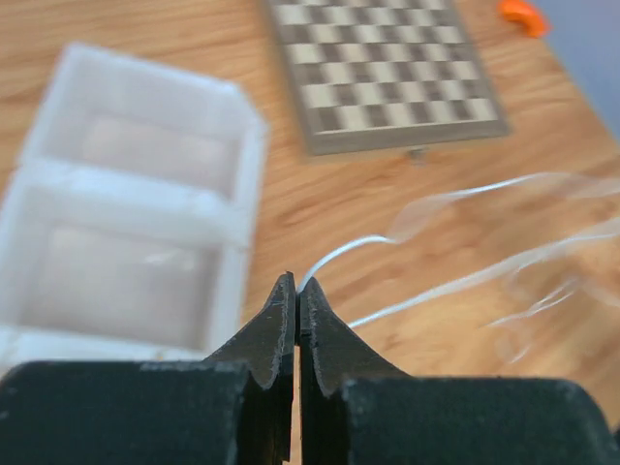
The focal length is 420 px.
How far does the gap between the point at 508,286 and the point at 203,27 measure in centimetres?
46.2

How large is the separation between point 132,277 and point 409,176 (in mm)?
321

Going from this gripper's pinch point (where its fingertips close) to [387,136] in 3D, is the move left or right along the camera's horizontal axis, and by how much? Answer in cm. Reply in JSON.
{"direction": "right", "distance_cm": 9.1}

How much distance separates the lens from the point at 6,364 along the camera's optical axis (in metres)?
0.251

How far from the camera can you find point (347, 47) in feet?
1.663

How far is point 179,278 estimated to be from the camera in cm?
37.5

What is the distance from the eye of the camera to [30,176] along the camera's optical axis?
0.962 feet

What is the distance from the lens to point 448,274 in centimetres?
46.5

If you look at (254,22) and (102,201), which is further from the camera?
(254,22)

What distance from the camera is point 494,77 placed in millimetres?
608

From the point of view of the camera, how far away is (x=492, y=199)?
0.524m

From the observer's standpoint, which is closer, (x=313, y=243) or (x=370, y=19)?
(x=313, y=243)

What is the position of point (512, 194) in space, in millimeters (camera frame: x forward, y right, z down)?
(538, 259, -49)

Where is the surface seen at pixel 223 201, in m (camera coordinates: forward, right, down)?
(0.336, -0.070, -0.025)

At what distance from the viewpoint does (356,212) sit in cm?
45.8

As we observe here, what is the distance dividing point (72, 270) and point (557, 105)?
0.675 m

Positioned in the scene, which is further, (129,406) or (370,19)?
(370,19)

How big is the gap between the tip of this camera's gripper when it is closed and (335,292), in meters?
0.274

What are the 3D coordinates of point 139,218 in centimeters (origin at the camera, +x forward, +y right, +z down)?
(33.3, -13.7, -1.1)

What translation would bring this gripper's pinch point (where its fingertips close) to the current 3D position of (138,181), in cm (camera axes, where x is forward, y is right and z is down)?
(16.6, -12.6, -5.7)

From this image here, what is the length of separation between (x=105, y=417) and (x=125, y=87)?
0.397 m

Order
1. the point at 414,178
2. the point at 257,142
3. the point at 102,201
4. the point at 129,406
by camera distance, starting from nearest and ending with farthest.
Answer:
the point at 129,406 < the point at 102,201 < the point at 257,142 < the point at 414,178

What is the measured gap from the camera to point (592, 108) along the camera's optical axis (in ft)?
2.147

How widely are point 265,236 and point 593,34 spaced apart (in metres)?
0.662

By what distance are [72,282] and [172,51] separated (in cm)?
27.1

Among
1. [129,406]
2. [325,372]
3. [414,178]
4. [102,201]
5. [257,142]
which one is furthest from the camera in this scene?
[414,178]

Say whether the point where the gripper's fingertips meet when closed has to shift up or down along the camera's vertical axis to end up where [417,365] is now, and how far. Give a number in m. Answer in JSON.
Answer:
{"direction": "down", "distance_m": 0.114}
